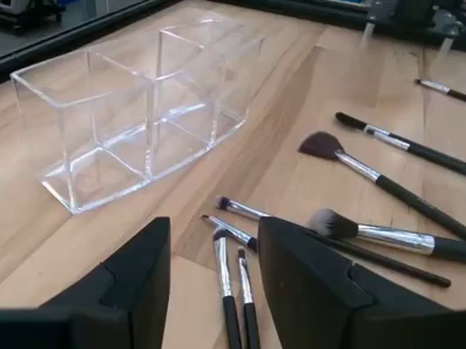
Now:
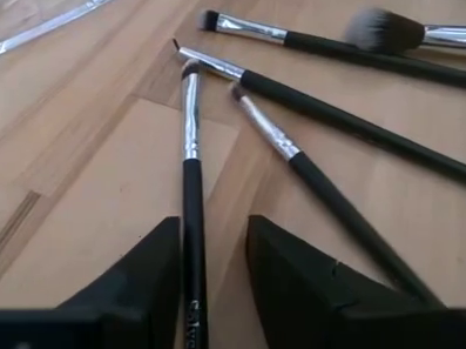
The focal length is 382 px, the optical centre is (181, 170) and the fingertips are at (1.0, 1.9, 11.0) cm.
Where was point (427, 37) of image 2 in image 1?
[360, 231]
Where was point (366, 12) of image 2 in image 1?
[322, 211]
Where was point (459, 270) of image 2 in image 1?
out of view
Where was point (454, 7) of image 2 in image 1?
[381, 207]
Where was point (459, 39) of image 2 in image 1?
[379, 235]
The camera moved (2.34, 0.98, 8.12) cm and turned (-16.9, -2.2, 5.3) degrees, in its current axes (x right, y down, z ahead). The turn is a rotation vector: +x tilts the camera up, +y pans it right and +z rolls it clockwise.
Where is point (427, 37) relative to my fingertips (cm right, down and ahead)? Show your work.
In image 1: (360, 231)
Lens distortion: small
Corrected for the turn = (360, 231) rotated by (16.9, 2.2, -5.3) degrees = (379, 100)
Parallax in y = 100 - 37 = 63 px
Pixels from centre = 100 - 170 = -70 px
Depth = (focal length * move down - pixels from centre * move ahead) / parallax = (382 * 0.98 - (-70) * 8.12) / 63 = (374.36 - (-568.4)) / 63 = 942.76 / 63 = 15.0 cm
Right of the camera: about 9.8 cm
Down from the camera: about -5.3 cm
Offset = (right, down, depth) - fingertips = (9.8, -5.3, 15.0) - (1.0, 1.9, 11.0) = (8.8, -7.2, 4.0) cm
Between the fingers? no
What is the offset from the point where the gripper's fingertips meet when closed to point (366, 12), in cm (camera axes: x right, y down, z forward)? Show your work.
In image 1: (322, 211)
Lens distortion: small
Corrected for the turn = (322, 211) rotated by (16.9, 2.2, -5.3) degrees = (340, 83)
Parallax in y = 83 - 12 = 71 px
Pixels from centre = 83 - 170 = -87 px
Depth = (focal length * move down - pixels from centre * move ahead) / parallax = (382 * 0.98 - (-87) * 8.12) / 71 = (374.36 - (-706.44)) / 71 = 1080.8 / 71 = 15.2 cm
Right of the camera: about 7.5 cm
Down from the camera: about -6.4 cm
Offset = (right, down, depth) - fingertips = (7.5, -6.4, 15.2) - (1.0, 1.9, 11.0) = (6.5, -8.3, 4.2) cm
Between the fingers? no
